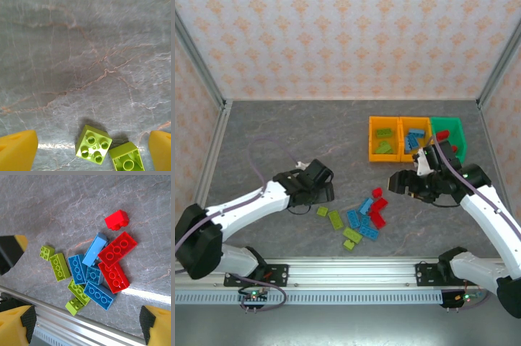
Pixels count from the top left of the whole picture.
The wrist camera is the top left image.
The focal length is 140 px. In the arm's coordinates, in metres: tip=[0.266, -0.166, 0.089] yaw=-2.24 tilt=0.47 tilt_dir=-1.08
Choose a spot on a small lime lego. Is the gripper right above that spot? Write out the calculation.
Small lime lego: at (93, 144)
Spot straight below the gripper: (80, 112)
Offset right in the picture ≈ 0.012 m
Offset up in the picture ≈ -0.033 m
Picture right, in the arm's axes = (cos(yaw), sin(yaw)) = (cos(-2.24), sin(-2.24)) = (-0.620, -0.784)
Picture up, in the arm's axes = (-sin(yaw), cos(yaw)) = (0.784, -0.620)
Move = offset right · picture right + offset up · picture up = 0.012 · (-0.620, -0.784) + (-0.033) · (0.784, -0.620) = (-0.033, 0.011) m
Target = tip + move = (0.266, -0.166) + (-0.033, 0.011) = (0.233, -0.155) m
Length of the move = √((-0.033)² + 0.011²) = 0.035 m
Lined up (within 0.02 m)? 0.035 ≥ 0.02, so no
